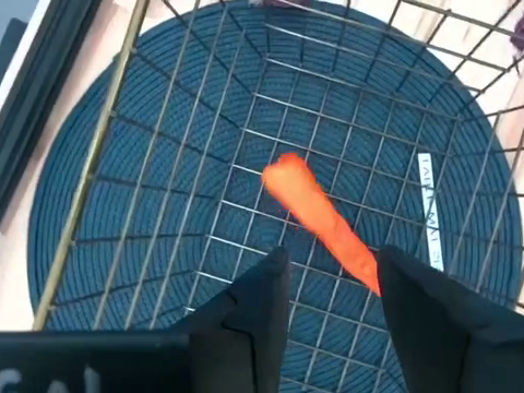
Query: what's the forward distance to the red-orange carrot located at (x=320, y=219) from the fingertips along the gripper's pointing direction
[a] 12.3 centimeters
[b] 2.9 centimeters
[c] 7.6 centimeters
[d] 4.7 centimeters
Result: [a]
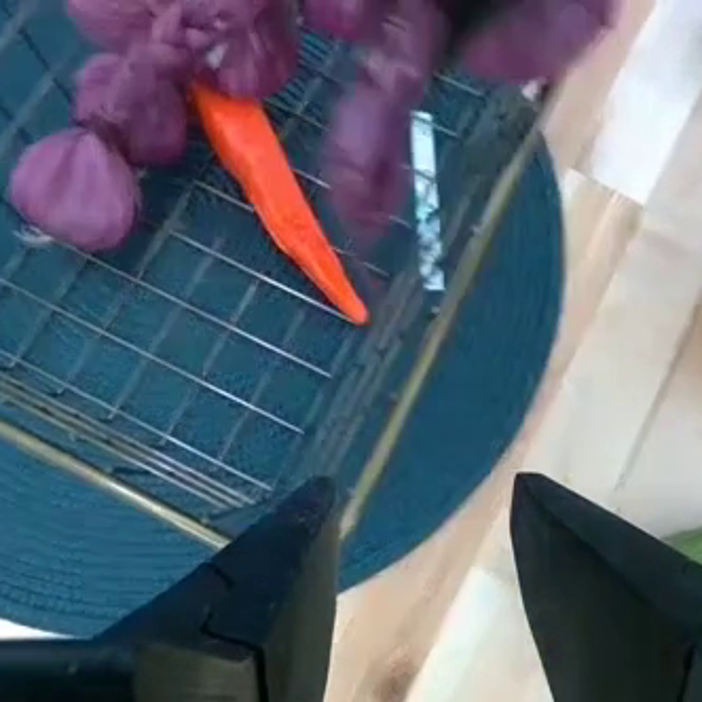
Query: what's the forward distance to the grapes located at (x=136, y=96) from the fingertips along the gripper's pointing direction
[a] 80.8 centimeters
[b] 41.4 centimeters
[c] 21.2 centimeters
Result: [c]
